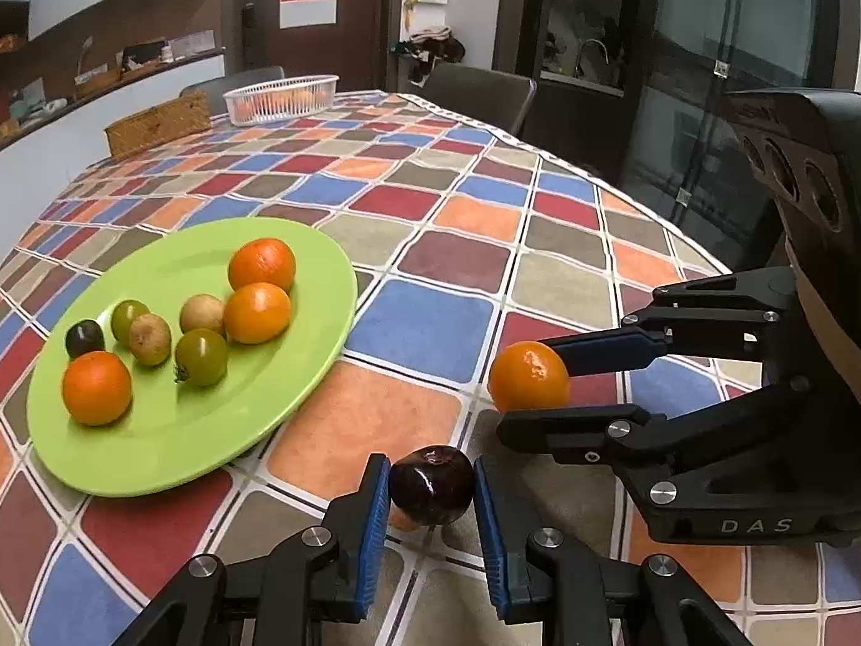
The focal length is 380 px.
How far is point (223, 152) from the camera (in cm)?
46.3
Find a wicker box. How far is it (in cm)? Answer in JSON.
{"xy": [159, 123], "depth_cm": 54.9}
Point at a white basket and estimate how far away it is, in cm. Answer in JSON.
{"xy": [280, 98], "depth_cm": 59.2}
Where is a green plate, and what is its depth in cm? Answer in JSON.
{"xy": [287, 381], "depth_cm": 15.4}
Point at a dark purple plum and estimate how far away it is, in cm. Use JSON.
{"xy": [432, 494], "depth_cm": 10.8}
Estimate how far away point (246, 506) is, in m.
0.132
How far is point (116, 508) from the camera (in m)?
0.119
